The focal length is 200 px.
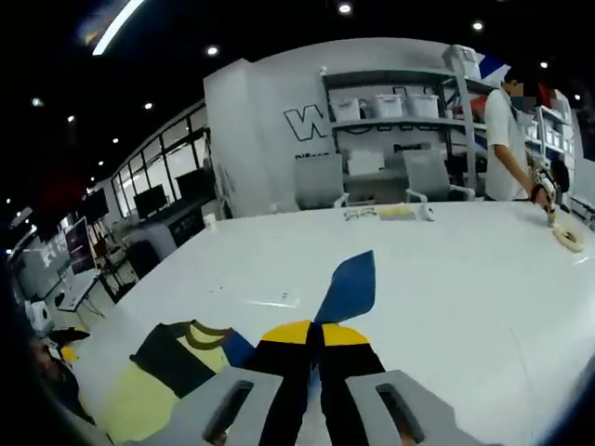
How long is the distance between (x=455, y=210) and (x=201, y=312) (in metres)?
1.002

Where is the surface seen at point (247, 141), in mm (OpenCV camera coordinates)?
(-782, -1183, 2304)

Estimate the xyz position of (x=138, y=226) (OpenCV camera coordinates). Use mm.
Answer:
(-2467, -82, 2075)

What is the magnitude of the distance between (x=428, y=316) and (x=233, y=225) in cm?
96.8

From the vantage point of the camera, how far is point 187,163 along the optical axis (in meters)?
3.299

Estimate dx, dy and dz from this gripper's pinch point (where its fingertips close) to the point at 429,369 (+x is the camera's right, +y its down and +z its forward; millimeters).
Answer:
(181, 162, 81)

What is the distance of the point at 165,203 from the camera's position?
2.469m

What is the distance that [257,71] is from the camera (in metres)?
2.022

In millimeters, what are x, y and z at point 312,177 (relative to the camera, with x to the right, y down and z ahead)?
(48, -490, 1709)

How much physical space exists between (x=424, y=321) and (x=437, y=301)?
0.062 meters

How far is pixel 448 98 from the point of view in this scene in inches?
66.80

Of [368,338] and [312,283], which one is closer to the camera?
[368,338]

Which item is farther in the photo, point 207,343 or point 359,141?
point 359,141

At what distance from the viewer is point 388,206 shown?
83.6 cm

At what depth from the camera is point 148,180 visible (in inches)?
142.15

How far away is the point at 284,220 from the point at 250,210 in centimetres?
192.2

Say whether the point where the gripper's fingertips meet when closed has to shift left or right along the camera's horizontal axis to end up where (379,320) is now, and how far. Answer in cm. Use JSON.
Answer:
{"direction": "right", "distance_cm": 12.8}

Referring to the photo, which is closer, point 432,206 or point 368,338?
point 368,338

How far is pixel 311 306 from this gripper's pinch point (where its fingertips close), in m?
0.300

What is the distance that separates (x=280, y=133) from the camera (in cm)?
240.9

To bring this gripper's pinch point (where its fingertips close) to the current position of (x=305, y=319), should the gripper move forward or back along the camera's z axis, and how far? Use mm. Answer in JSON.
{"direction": "forward", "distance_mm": 250}

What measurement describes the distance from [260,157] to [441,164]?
2.109m

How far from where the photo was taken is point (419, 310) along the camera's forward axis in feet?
1.061

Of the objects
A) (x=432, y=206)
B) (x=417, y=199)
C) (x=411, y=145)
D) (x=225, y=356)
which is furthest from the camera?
(x=411, y=145)

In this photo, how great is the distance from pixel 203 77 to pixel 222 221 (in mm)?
2689

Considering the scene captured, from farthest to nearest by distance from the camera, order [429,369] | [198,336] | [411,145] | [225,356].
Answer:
[411,145], [198,336], [225,356], [429,369]

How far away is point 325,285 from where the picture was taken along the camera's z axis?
0.461m
